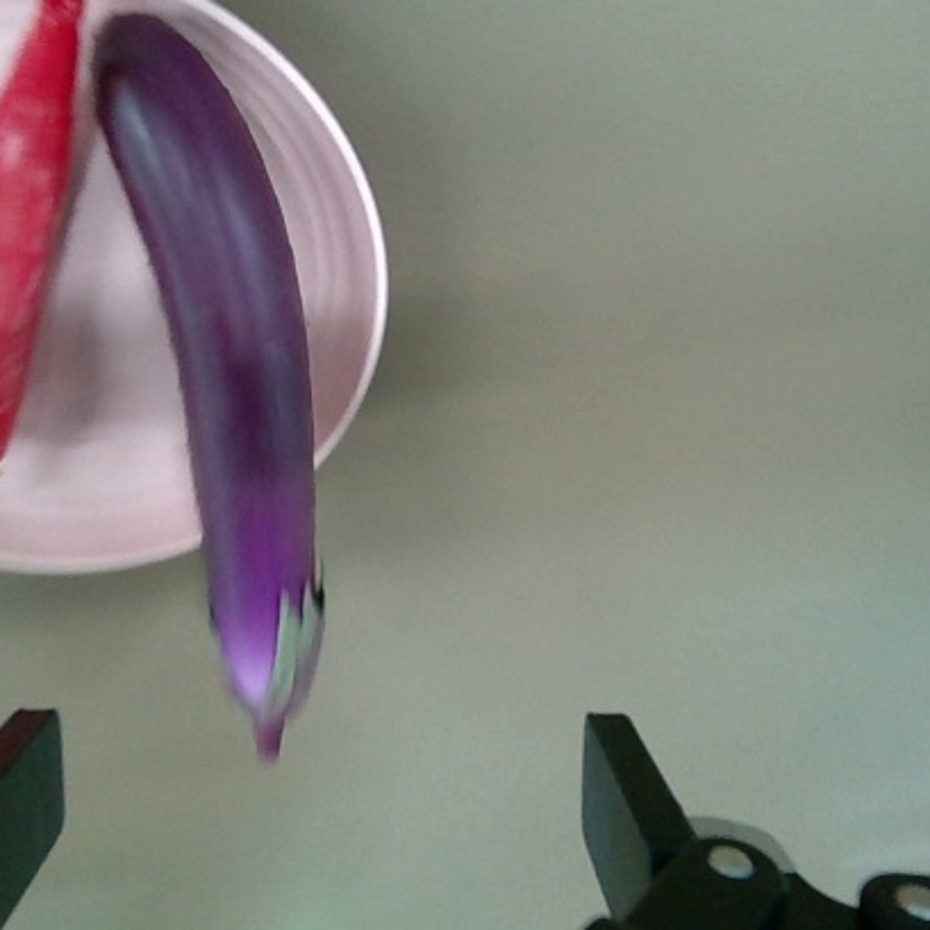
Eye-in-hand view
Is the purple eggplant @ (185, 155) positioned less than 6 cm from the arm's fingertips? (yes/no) no
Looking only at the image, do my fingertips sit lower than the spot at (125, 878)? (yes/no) no
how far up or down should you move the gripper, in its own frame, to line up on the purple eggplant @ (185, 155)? 11.9 cm up
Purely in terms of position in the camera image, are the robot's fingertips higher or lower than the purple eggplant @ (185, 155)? lower
